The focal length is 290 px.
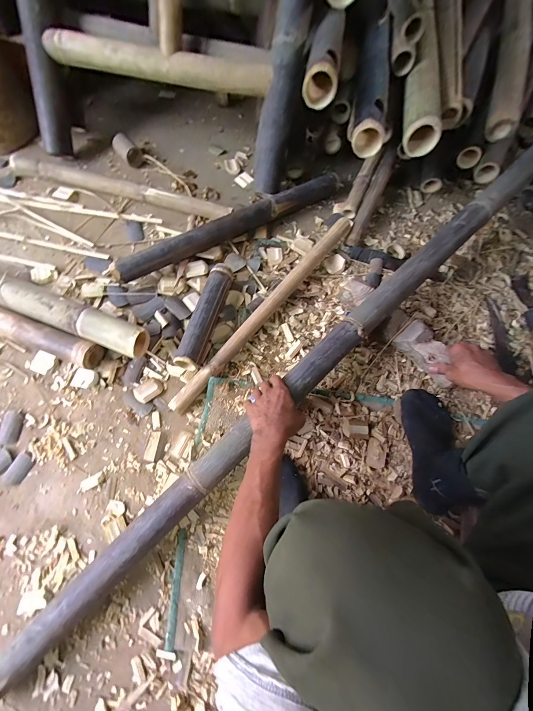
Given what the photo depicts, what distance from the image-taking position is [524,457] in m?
0.32

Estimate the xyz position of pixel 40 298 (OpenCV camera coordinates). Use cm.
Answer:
(-49.8, -11.5, 62.8)

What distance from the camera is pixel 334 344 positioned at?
59.9 centimetres

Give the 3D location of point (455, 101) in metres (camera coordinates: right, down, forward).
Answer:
(0.428, -0.566, 0.744)

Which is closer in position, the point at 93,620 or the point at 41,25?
the point at 93,620

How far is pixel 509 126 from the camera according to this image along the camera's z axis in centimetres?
74.5

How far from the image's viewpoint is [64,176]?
0.82 meters

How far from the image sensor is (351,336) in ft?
1.99

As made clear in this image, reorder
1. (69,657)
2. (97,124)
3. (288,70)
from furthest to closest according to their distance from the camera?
(97,124)
(288,70)
(69,657)

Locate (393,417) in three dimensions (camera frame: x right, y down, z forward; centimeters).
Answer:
(27.9, 14.6, 64.0)

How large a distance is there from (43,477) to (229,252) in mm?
676

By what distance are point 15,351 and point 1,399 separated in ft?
0.39

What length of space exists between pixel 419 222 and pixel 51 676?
1.29 metres

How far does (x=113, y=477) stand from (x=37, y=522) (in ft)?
0.53

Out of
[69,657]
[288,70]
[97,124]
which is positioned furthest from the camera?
[97,124]

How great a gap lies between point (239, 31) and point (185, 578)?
4.719 ft

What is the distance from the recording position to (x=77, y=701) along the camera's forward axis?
0.42 metres

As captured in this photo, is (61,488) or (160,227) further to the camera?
(160,227)

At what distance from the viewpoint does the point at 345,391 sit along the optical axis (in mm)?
642

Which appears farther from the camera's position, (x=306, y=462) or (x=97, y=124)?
(x=97, y=124)

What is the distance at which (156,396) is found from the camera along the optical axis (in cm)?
63.1

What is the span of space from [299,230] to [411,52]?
413 millimetres

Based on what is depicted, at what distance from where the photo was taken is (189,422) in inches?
24.42
